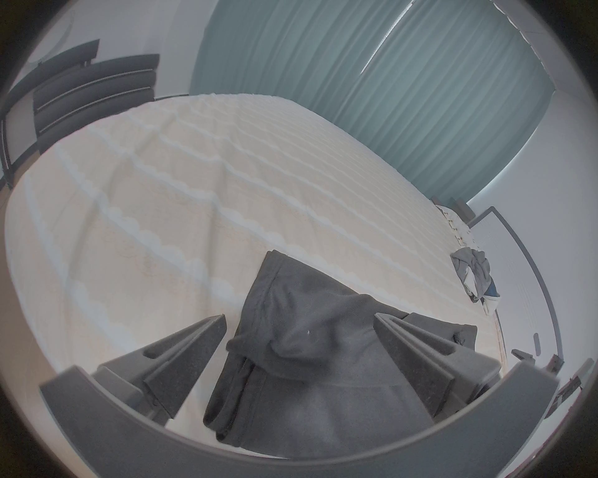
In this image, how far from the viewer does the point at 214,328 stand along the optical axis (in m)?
0.078

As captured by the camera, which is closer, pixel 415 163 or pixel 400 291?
pixel 400 291

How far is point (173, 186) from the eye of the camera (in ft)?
0.498

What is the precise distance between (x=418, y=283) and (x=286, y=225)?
0.293 meters

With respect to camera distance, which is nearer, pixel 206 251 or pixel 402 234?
pixel 206 251

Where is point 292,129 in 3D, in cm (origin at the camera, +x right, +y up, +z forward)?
(-1.6, 35.4, 46.1)

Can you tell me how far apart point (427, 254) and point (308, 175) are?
15.74 inches

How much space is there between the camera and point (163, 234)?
0.120 metres

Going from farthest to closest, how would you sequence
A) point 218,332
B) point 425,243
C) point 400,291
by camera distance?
point 425,243
point 400,291
point 218,332

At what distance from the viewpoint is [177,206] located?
0.142 metres

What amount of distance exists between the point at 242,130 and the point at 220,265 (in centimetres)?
32.2

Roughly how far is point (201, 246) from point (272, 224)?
0.278ft

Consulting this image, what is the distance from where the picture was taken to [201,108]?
0.296 m

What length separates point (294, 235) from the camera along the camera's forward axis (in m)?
0.200

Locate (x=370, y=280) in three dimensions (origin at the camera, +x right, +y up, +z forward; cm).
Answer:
(10.5, -5.9, 21.8)

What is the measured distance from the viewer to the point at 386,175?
2.383 ft

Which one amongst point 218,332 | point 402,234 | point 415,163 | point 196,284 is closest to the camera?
point 218,332

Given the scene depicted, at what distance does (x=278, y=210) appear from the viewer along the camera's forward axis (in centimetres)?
21.0

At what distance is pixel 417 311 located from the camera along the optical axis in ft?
0.750

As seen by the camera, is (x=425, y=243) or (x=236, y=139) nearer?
(x=236, y=139)

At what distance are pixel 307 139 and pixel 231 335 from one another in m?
0.524

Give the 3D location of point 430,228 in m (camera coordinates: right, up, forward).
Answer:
(0.570, 0.045, 0.575)

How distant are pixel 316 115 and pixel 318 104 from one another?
39.1 cm
